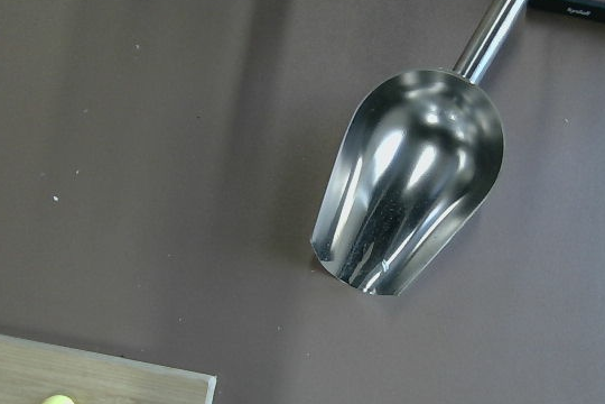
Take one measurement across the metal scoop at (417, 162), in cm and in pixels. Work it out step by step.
Physical size ≈ 18.5 cm
Endpoints: (362, 291), (479, 21)
Apparent size = √((479 − 362)² + (291 − 21)²) = 294 px
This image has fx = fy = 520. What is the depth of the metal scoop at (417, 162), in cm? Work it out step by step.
Depth = focal length × physical size ÷ apparent size = 520 × 18.5 ÷ 294 = 32.7 cm
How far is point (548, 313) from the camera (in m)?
0.35
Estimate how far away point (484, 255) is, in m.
0.35
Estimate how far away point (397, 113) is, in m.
0.33
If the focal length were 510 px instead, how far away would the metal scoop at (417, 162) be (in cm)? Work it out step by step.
Depth = focal length × physical size ÷ apparent size = 510 × 18.5 ÷ 294 = 32.1 cm
